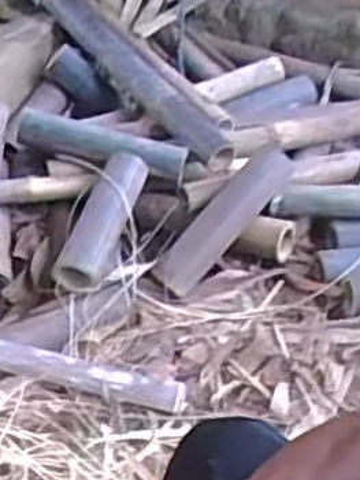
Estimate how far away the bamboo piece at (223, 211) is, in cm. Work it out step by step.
Edges: (284, 152), (164, 286)
True size ~ 34.4 cm
Size in pixels = sqrt((284 - 164)**2 + (286 - 152)**2) = 180 px
Focal length ~ 860 px
Depth = focal length * true size / size in pixels = 860 * 34.4 / 180 = 164.4 cm
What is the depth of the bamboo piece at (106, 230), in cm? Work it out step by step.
Edges: (138, 157), (69, 292)
True size ~ 28.4 cm
Size in pixels = sqrt((138 - 69)**2 + (292 - 157)**2) = 152 px
Depth = focal length * true size / size in pixels = 860 * 28.4 / 152 = 160.7 cm
